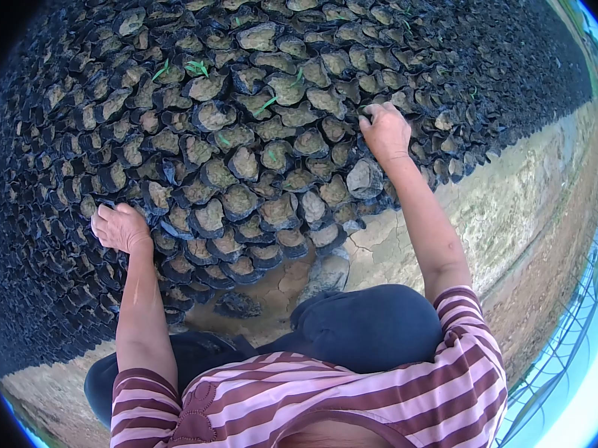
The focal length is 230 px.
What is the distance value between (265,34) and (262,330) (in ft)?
2.384

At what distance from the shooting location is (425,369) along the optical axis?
135 millimetres

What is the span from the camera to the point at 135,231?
36.1 cm

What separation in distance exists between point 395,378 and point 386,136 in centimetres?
35.3

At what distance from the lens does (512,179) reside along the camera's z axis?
2.253 feet

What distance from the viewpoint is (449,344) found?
14.9 cm

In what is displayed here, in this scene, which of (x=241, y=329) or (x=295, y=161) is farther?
(x=241, y=329)

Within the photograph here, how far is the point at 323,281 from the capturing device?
0.527 metres

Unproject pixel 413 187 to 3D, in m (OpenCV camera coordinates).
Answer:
(0.188, -0.061, 0.341)

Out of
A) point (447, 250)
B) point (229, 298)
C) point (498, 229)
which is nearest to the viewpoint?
point (447, 250)

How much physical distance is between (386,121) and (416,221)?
0.179 metres

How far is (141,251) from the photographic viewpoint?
0.339m

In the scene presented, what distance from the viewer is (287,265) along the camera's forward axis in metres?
0.551

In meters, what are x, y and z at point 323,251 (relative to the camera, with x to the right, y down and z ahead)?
(0.053, 0.060, 0.491)

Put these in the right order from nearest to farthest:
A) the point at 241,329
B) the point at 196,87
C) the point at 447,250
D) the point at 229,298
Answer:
the point at 447,250
the point at 196,87
the point at 229,298
the point at 241,329

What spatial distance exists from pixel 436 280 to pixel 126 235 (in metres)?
0.555

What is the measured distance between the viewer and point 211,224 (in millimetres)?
435

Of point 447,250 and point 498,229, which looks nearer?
point 447,250

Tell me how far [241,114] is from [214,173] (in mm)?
122

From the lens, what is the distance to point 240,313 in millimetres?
565

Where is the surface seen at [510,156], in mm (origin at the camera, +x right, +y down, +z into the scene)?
(923, -311, 650)

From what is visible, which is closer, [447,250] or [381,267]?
[447,250]

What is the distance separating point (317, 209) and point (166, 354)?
1.250 ft
